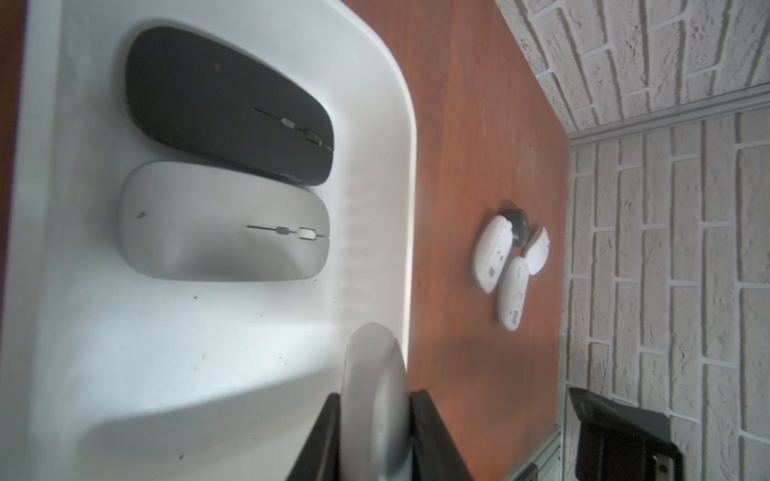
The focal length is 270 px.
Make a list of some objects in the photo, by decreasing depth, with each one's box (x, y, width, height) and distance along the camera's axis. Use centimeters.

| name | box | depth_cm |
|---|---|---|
| black computer mouse | [500, 208, 30, 39] | 41.7 |
| black computer mouse | [125, 26, 209, 160] | 13.1 |

